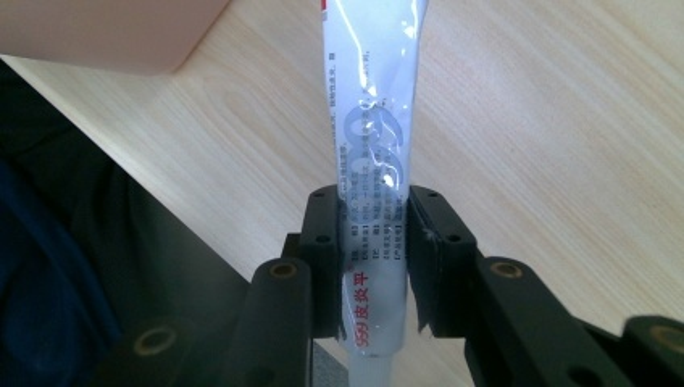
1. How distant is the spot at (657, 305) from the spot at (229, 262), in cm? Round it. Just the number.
24
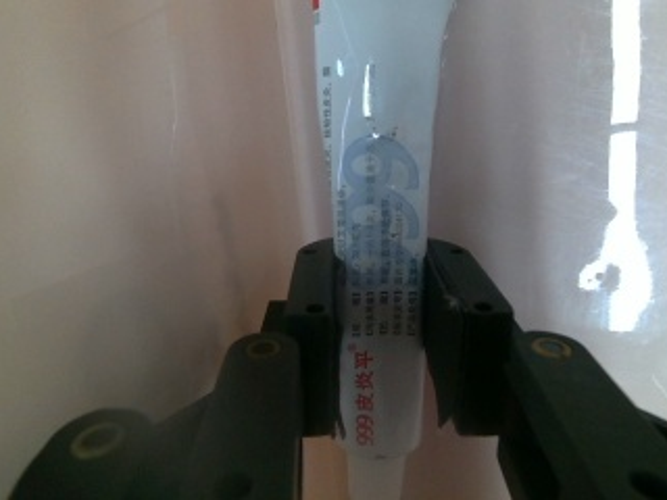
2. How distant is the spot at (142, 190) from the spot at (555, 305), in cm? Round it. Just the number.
12
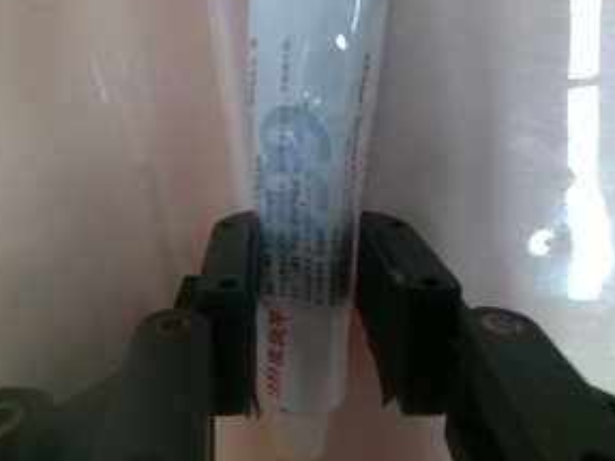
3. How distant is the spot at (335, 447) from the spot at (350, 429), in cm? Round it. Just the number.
1
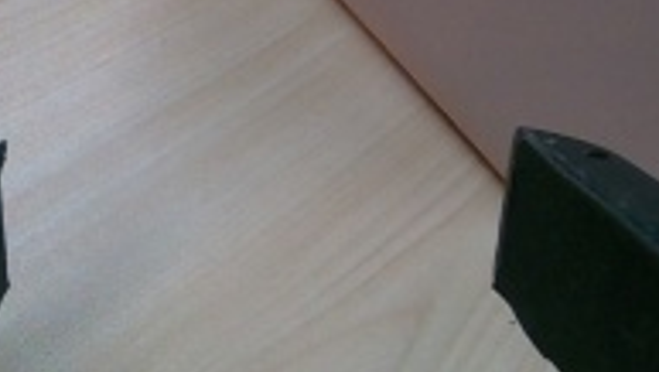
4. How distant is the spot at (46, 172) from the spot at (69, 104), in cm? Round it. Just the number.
2
